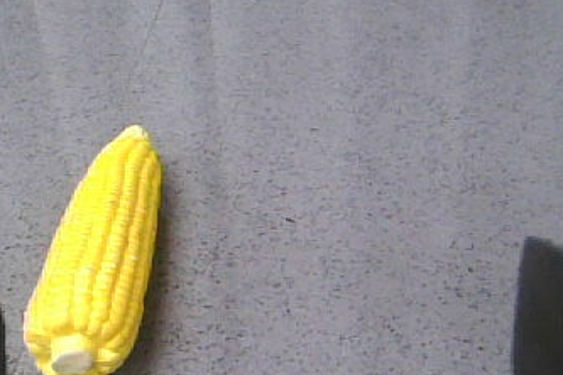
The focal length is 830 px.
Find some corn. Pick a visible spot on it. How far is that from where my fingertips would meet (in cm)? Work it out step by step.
Where the fingertips would meet: at (269, 335), depth ~ 11.7 cm
Corn: at (81, 316), depth ~ 34.9 cm
Ahead = object depth - fingertip depth = 34.9 - 11.7 = 23.2 cm
Right of the fingertips ~ -7.2 cm
Down from the fingertips ~ 5.6 cm
Distance = sqrt(ahead**2 + right**2 + down**2) = sqrt(23.2**2 + (-7.2)**2 + 5.6**2) = 24.9 cm
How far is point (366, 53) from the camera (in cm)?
63.6
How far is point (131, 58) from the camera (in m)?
0.65
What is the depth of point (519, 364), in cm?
11.7
